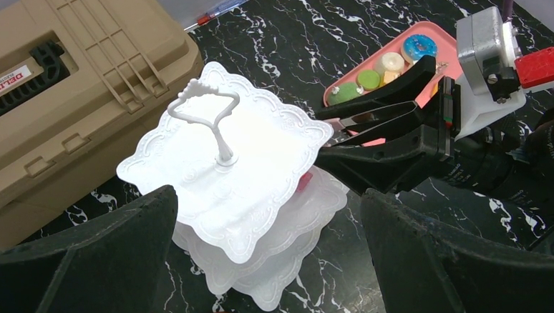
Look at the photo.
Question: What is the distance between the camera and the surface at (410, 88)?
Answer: Around 0.265 m.

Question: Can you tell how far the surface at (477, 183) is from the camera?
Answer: Around 0.258 m.

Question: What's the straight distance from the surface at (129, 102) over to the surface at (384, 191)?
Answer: Around 0.323 m.

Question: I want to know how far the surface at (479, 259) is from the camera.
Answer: Around 0.067 m.

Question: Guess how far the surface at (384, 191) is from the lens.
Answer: Around 0.282 m.

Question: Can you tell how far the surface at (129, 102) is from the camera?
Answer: Around 0.391 m.

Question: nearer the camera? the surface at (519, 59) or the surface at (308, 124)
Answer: The surface at (519, 59).

